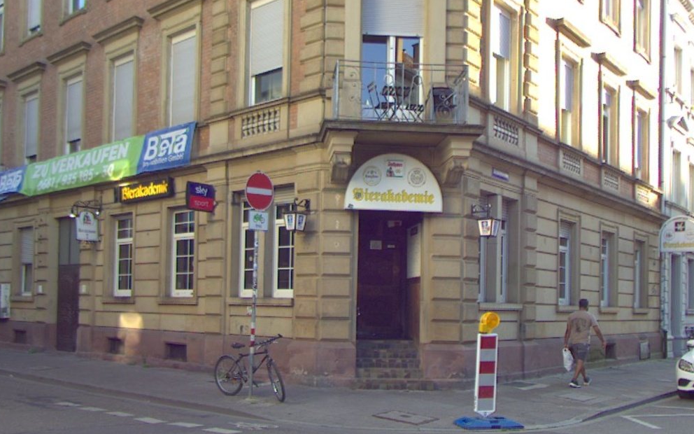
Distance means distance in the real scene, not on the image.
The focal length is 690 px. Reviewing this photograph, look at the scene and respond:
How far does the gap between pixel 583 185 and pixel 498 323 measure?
5354mm

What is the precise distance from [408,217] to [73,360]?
8.63 metres

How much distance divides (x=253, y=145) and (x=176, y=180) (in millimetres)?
2838

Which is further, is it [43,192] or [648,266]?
[648,266]

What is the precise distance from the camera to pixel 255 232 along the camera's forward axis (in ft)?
45.3

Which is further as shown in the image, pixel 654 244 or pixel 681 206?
pixel 681 206

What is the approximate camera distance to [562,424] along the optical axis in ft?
30.9

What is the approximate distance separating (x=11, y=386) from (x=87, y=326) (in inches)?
212

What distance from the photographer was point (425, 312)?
42.1 feet

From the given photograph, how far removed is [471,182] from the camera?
44.1 ft

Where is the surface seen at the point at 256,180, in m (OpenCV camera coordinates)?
(-1.48, -0.56, 11.21)

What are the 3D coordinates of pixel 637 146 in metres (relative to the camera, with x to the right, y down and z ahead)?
(9.18, -2.10, 22.63)

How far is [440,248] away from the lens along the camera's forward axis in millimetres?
12924

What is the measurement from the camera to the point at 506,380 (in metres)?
13.4

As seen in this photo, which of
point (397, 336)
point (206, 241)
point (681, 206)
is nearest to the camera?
point (397, 336)

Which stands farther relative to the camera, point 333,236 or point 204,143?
point 204,143

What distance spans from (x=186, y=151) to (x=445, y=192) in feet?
19.2

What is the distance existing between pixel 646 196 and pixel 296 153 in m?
14.1

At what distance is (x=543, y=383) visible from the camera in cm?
1344

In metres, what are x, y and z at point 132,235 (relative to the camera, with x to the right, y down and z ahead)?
(-5.20, 0.42, 16.50)

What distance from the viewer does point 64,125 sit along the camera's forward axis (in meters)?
19.4

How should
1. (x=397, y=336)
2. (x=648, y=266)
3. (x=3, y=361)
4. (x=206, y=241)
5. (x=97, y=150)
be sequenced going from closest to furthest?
1. (x=397, y=336)
2. (x=206, y=241)
3. (x=3, y=361)
4. (x=97, y=150)
5. (x=648, y=266)

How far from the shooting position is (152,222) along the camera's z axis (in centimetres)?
1606
